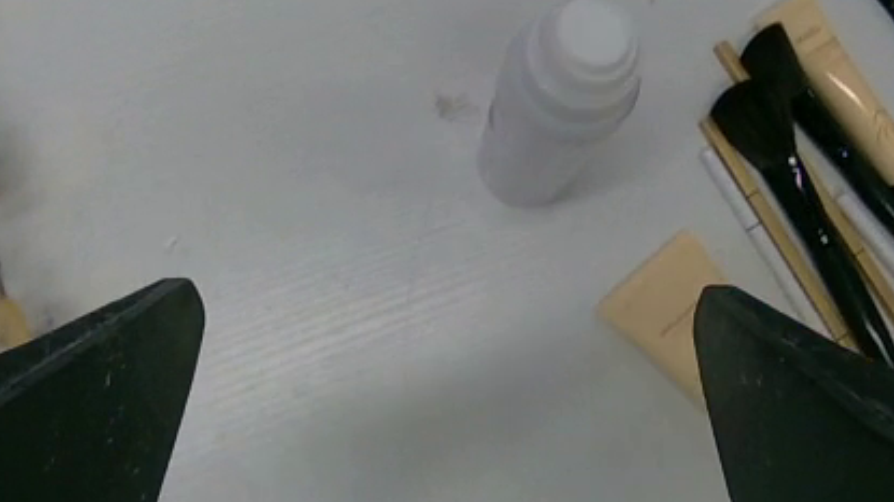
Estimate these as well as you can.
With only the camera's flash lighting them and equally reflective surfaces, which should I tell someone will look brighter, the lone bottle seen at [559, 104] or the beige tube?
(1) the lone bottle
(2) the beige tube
1
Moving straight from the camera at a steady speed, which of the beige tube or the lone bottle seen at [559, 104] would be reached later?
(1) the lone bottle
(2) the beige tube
2
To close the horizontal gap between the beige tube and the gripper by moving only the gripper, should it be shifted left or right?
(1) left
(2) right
2
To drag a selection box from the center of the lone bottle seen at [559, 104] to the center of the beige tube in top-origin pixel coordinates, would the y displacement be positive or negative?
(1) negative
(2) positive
2
